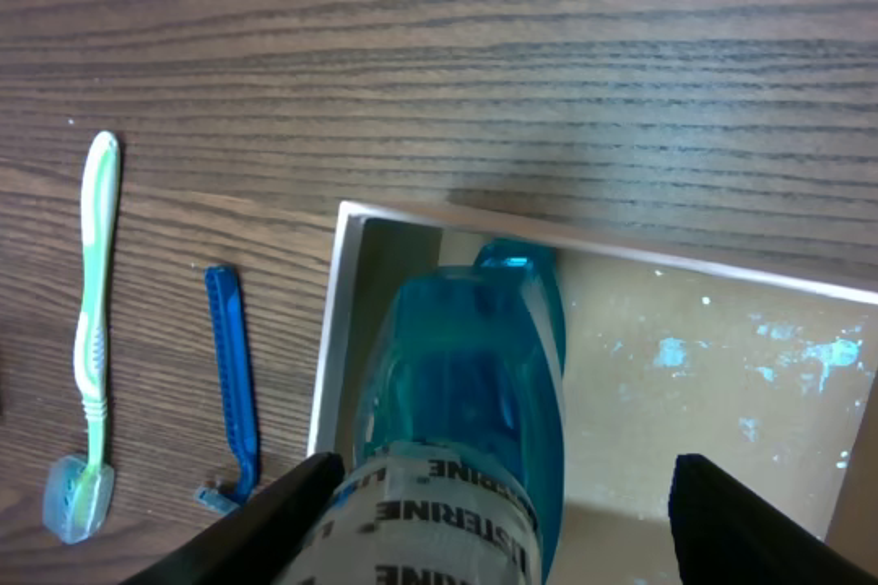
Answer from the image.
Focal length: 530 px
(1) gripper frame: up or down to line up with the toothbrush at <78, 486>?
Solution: down
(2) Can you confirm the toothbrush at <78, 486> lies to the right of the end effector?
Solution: no
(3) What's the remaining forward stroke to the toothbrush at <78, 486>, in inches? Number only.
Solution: 4.3
